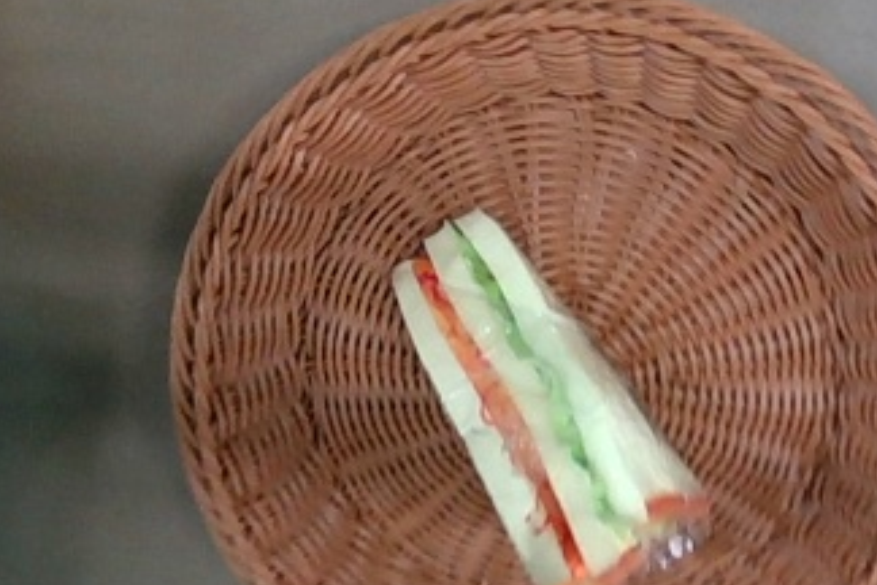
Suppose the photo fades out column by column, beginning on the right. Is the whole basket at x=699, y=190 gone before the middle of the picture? yes
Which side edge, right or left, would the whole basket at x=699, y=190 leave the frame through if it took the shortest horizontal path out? right
